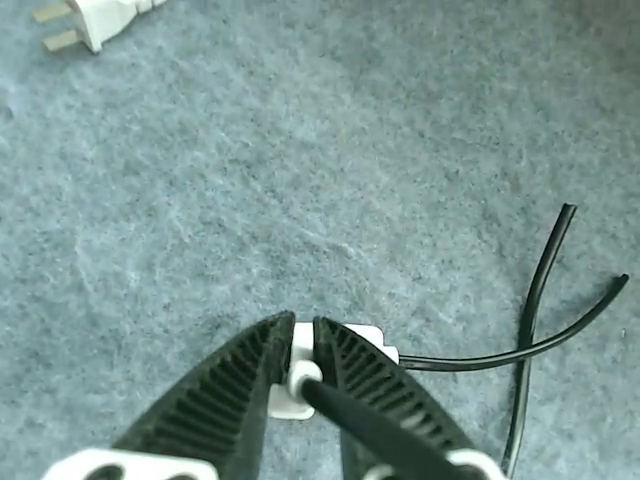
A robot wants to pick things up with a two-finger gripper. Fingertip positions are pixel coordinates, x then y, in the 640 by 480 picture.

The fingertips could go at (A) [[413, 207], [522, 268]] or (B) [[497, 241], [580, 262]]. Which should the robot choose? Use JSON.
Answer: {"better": "B", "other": "misses"}

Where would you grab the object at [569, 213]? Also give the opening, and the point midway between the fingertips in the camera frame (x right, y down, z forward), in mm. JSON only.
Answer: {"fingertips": [[518, 253], [559, 264]], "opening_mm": 20, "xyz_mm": [92, 8, 201]}

